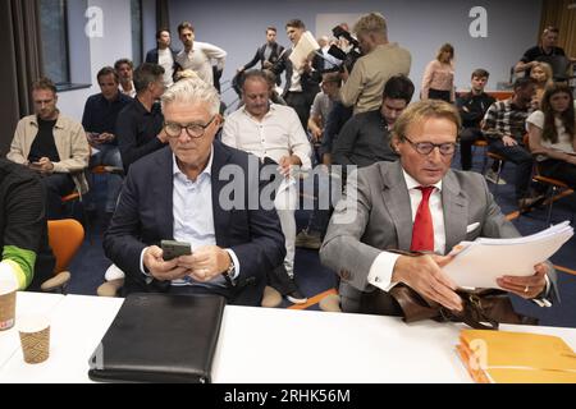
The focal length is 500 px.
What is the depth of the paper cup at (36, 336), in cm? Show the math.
Edge pixels: (34, 315), (34, 364)
Physical size ≈ 12.5 cm
Apparent size = 364 - 315 = 49 px
Depth = focal length * physical size / apparent size = 500 * 12.5 / 49 = 127.6 cm
